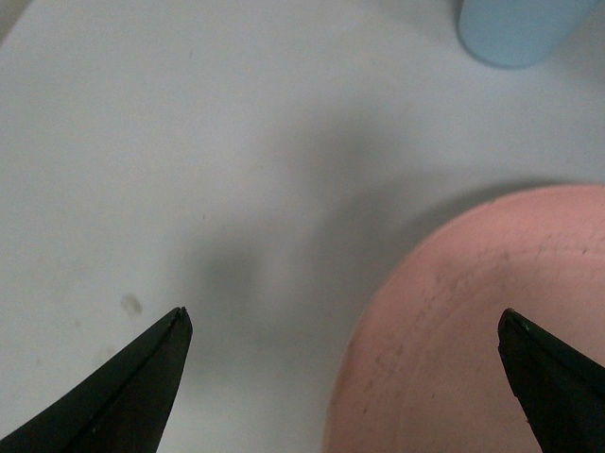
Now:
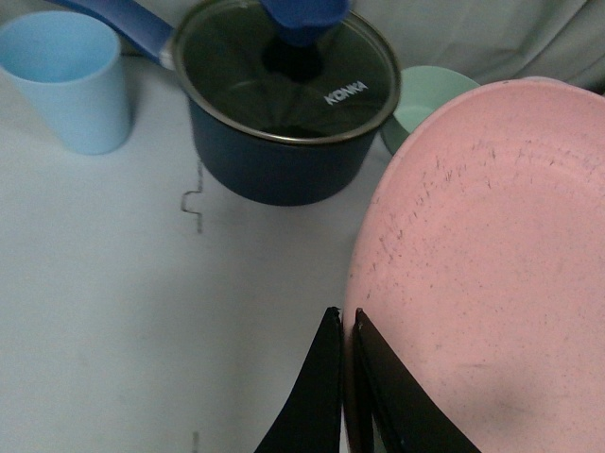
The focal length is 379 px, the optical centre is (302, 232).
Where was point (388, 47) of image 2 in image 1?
out of view
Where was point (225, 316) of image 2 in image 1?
out of view
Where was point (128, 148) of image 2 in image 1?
[539, 68]
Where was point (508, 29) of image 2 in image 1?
out of view
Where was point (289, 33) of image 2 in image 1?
out of view
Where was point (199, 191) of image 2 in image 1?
out of view
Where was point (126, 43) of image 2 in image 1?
out of view
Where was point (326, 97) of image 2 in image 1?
out of view
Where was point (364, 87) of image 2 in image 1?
out of view
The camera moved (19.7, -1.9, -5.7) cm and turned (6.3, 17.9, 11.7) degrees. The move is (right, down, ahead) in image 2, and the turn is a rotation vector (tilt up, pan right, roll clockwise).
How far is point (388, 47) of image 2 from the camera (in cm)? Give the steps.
Match in image 1: out of view, so can't triangulate
Estimated depth ≈ 30.1 cm
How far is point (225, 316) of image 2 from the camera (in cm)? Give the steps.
Match in image 1: out of view, so can't triangulate
Estimated depth ≈ 26.5 cm
